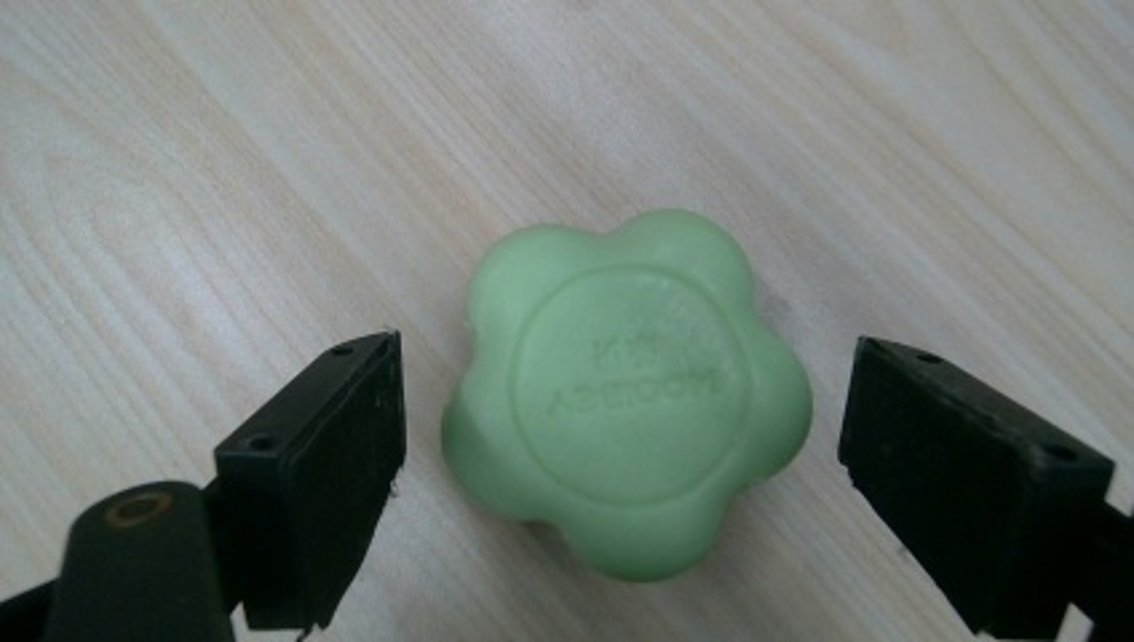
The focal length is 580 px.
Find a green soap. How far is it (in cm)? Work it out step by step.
Location: (627, 407)
Opposite edges: (471, 290), (779, 467)
Size in pixels = √((779 - 471)² + (467 - 290)²) = 355 px
Physical size ≈ 6.2 cm
Distance from the camera = focal length × physical size / size in pixels = 580 × 6.2 / 355 = 10.1 cm
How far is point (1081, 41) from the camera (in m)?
0.142
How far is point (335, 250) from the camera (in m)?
0.133
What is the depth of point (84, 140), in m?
0.133
